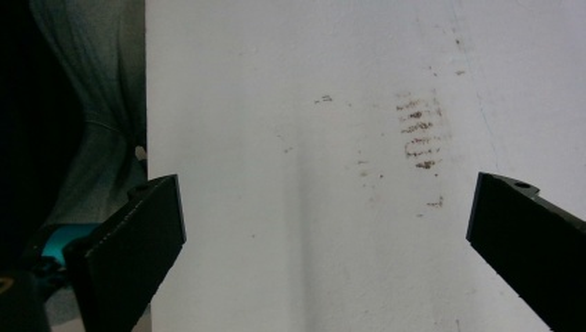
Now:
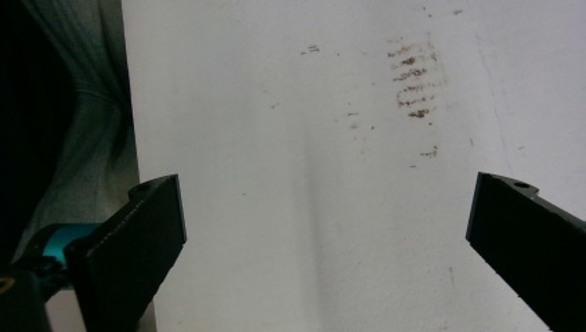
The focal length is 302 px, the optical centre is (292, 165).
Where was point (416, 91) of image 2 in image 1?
[423, 144]
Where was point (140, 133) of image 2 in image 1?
[152, 170]
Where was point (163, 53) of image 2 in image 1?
[182, 93]
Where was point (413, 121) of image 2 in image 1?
[420, 171]
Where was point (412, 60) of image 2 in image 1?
[419, 114]
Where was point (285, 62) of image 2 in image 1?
[299, 109]
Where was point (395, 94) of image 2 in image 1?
[403, 145]
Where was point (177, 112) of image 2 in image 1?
[191, 151]
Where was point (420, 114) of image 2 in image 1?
[427, 165]
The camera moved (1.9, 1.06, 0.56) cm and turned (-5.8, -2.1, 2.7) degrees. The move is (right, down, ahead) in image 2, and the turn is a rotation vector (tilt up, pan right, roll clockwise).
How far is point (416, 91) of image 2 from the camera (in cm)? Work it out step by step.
Match in image 1: (423, 144)
Lens distortion: small
Corrected for the turn = (423, 144) rotated by (5.8, 2.1, -2.7) degrees = (436, 106)
Disparity in x = 436 - 416 = 20 px
Pixels from centre = 436 - 292 = 144 px
Depth = (focal length * move right - pixels from centre * move ahead) / disparity = (302 * 1.9 - 144 * 0.56) / 20 = (573.8 - 80.64) / 20 = 493.16 / 20 = 24.7 cm
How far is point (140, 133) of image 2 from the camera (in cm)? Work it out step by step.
Match in image 1: (152, 170)
Lens distortion: small
Corrected for the turn = (152, 170) rotated by (5.8, 2.1, -2.7) degrees = (165, 146)
Disparity in x = 165 - 140 = 25 px
Pixels from centre = 165 - 292 = -127 px
Depth = (focal length * move right - pixels from centre * move ahead) / disparity = (302 * 1.9 - (-127) * 0.56) / 25 = (573.8 - (-71.12)) / 25 = 644.92 / 25 = 25.8 cm
